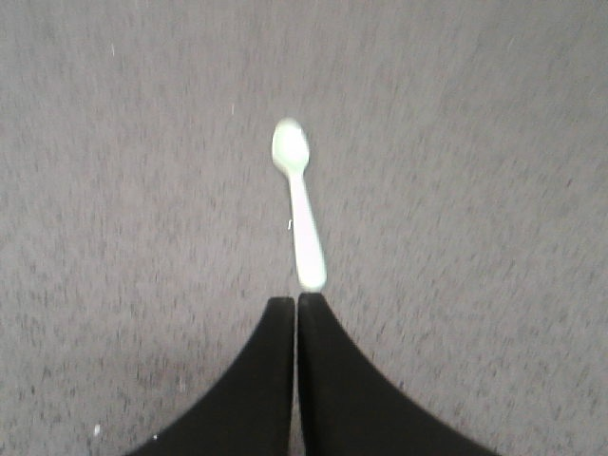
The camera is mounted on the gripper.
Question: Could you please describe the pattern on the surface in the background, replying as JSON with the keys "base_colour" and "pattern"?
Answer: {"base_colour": "grey", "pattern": "small light flecks scattered all over"}

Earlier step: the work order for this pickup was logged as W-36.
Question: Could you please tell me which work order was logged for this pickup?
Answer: The work order logged for this pickup was W-36.

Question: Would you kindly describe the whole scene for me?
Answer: A pale spoon lies on a grey, speckled surface with its bowl pointing towards the top of the view. Dark gripper parts reach in from the bottom edge, with their tip close to the end of the handle. Nothing else is lying on the surface.

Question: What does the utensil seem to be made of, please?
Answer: Probably plastic.

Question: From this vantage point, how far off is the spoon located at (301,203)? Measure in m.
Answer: 0.380 m

